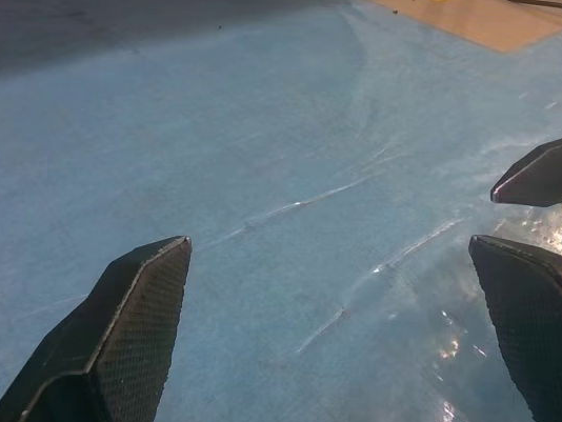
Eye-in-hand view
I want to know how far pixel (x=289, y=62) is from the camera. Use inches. 15.2 in
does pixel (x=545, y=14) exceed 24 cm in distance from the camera yep
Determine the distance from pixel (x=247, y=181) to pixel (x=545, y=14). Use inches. 22.7 in
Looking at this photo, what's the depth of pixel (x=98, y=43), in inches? 15.0 in
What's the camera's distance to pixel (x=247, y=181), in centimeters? 24.7 cm
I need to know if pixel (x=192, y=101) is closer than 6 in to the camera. nope
